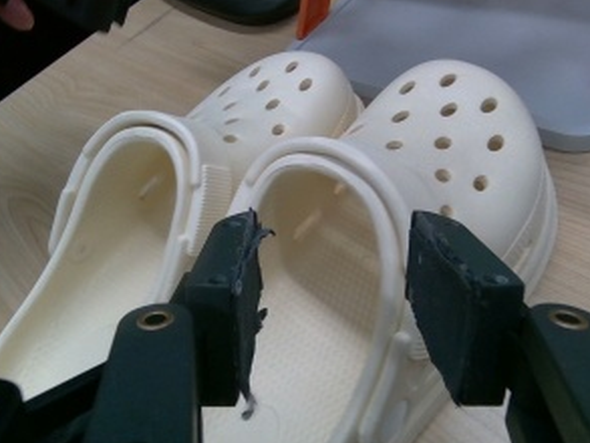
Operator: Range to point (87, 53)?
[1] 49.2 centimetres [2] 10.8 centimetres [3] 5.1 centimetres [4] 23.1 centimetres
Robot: [1] 49.2 centimetres
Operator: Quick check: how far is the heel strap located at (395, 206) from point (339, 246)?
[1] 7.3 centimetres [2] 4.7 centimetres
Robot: [1] 7.3 centimetres
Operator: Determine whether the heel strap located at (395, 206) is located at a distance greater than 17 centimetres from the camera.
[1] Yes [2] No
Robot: [2] No
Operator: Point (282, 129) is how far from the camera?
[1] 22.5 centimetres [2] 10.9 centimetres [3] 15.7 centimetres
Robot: [1] 22.5 centimetres
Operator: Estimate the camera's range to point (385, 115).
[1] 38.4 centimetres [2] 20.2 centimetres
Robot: [2] 20.2 centimetres
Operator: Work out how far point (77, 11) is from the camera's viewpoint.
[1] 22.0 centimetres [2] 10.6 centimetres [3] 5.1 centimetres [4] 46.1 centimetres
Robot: [1] 22.0 centimetres
